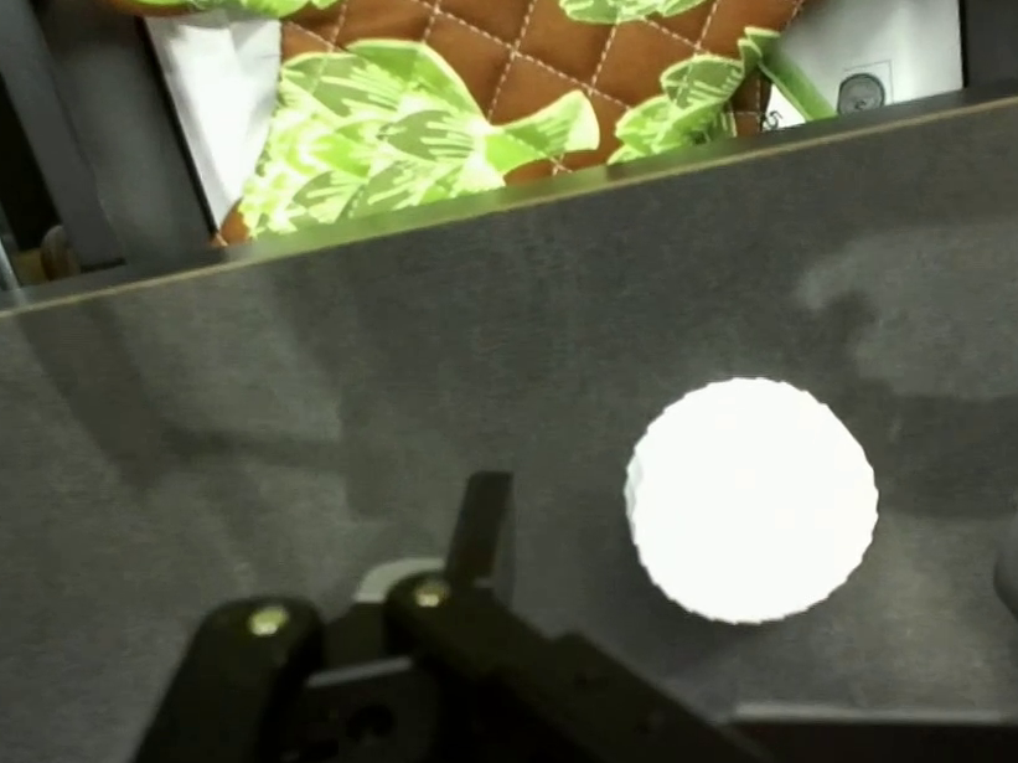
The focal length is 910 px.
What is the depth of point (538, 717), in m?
0.09
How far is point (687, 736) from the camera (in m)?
0.08
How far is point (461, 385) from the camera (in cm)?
19.2
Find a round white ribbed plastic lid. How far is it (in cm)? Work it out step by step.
Location: (748, 485)
Endpoints: (634, 538), (867, 461)
Apparent span = sqrt((867 - 634)^2 + (538 - 461)^2) = 245 px
Physical span ≈ 5.3 cm
Depth = focal length * physical span / apparent span = 910 * 5.3 / 245 = 19.7 cm
